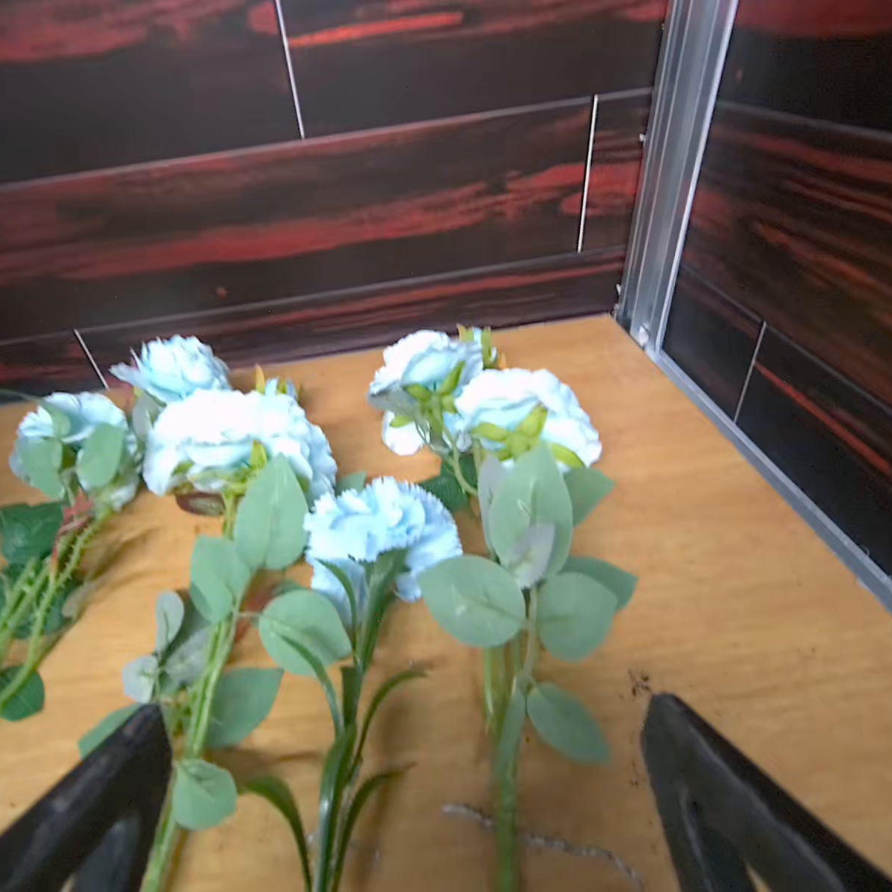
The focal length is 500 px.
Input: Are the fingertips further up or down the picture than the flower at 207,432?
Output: Down.
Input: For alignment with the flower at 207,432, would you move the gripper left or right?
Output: Left.
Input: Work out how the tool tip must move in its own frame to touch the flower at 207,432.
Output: 9.9 centimeters left, then 2.2 centimeters down, then 16.7 centimeters forward.
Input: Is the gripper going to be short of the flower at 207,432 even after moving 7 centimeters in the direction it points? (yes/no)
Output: Yes.
